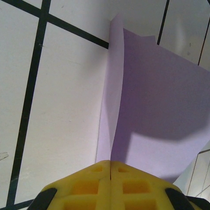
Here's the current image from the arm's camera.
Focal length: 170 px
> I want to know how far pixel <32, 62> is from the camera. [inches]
3.3 inches
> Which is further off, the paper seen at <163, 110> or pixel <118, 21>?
the paper seen at <163, 110>
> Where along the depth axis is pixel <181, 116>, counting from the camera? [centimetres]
19.8 centimetres
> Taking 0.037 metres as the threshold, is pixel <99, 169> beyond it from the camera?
yes
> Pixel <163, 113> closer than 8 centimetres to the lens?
no
